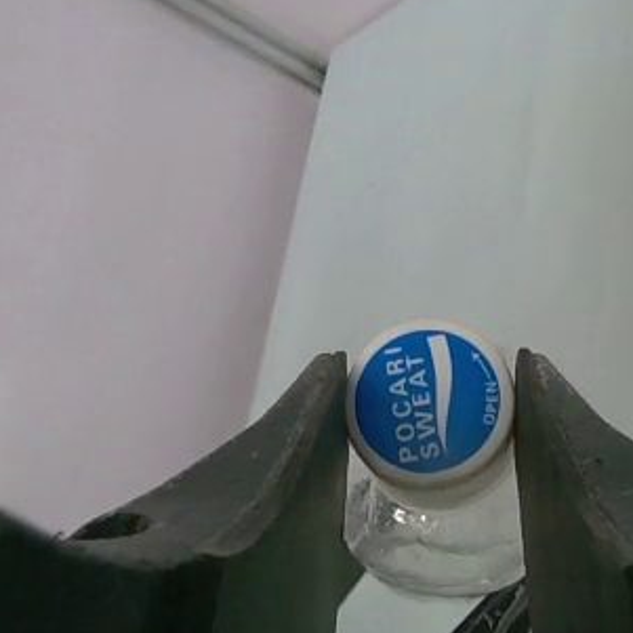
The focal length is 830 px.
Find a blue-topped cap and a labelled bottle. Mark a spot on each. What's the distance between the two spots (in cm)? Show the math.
Blue-topped cap: pixel (427, 390), depth ≈ 13.4 cm
Labelled bottle: pixel (434, 501), depth ≈ 13.5 cm
Offset in the image plane ≈ 1.8 cm
Depth offset = 13.5 − 13.4 = 0.1 cm
Straight-line distance = √(offset in the image plane² + depth offset²) = √(1.8² + 0.1²) = 1.8 cm
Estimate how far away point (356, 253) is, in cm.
70.9
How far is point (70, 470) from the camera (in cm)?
69.0
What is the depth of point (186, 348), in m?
0.780
